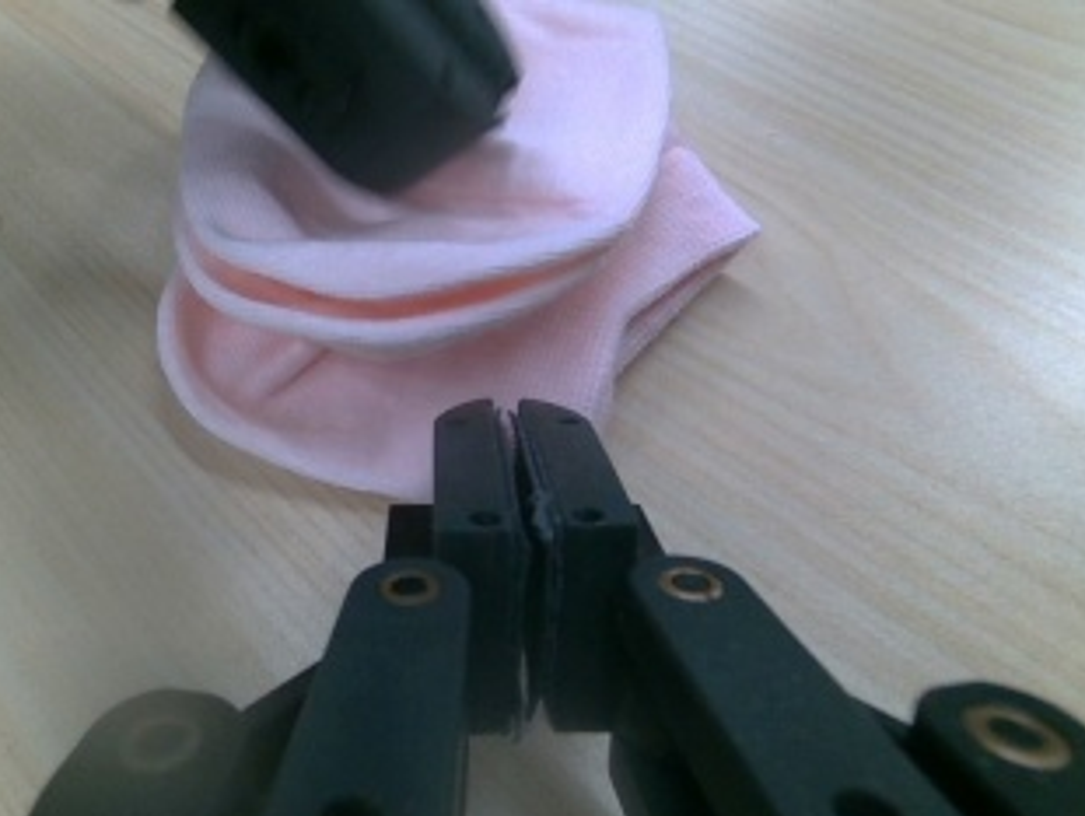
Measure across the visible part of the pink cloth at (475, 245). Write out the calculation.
Physical span: about 9.6 cm
Opposite edges: (162, 313), (724, 192)
Span in the image = sqrt((724 - 162)^2 + (313 - 192)^2) = 575 px
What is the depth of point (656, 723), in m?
0.07
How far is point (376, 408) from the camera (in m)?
0.11
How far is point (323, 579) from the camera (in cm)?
11.0
